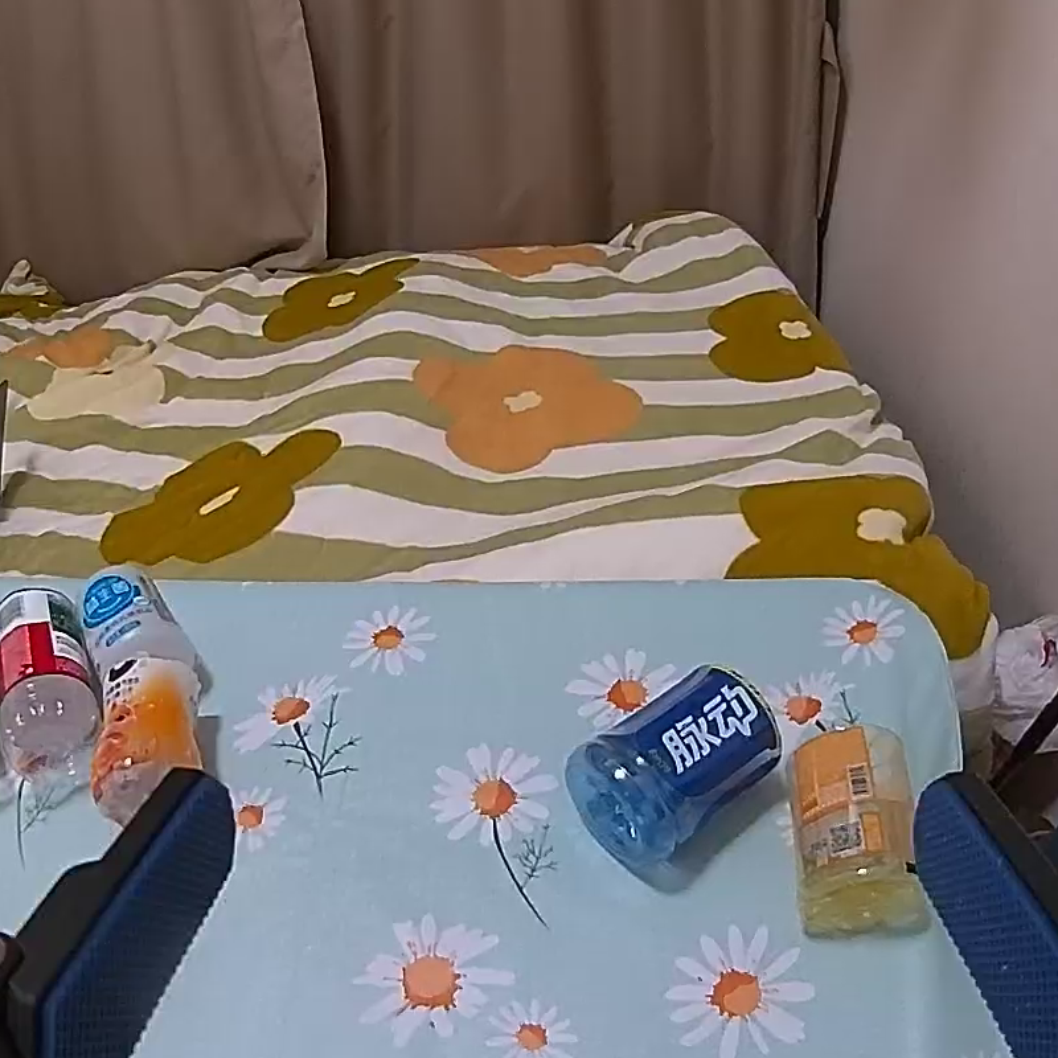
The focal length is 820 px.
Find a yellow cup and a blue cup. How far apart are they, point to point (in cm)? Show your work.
Yellow cup: at (857, 825), depth ≈ 31.5 cm
Blue cup: at (676, 773), depth ≈ 34.2 cm
Difference in the image plane ≈ 7.8 cm
Depth difference = 34.2 − 31.5 = 2.7 cm
Distance = √(difference in the image plane² + depth difference²) = √(7.8² + 2.7²) = 8.3 cm
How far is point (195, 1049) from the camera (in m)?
0.286
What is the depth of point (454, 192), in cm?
151.0
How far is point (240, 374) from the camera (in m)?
1.150
